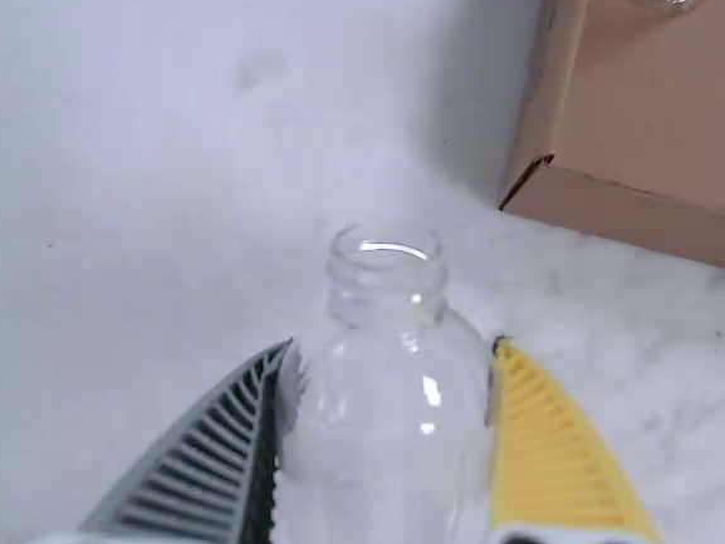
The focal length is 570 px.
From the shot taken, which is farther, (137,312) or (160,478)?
(137,312)

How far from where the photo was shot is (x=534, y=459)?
95 millimetres

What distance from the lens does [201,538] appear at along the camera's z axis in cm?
8.0

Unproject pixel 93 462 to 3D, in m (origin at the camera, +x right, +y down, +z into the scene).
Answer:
(-0.091, 0.064, 0.193)

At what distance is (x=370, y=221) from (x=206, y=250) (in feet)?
0.195

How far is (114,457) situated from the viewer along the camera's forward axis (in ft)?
0.633

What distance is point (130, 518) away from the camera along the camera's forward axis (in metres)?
0.081

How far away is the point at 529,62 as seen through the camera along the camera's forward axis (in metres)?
0.213

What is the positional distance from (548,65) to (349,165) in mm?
74

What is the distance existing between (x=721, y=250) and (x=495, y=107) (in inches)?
3.52

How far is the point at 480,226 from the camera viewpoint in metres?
0.202

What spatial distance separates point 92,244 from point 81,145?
0.038 m

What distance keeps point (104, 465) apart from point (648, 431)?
18.2 cm

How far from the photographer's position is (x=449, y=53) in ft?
0.701

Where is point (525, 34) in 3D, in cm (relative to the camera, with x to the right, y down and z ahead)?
(6.2, -9.0, 21.5)

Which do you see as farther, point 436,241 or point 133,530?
point 436,241

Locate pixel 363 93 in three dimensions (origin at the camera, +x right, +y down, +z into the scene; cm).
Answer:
(0.0, -6.6, 21.1)

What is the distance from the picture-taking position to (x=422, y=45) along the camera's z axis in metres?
0.214

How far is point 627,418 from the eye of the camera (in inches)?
7.45

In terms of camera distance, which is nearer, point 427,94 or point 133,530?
point 133,530

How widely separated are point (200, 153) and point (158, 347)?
2.82 inches
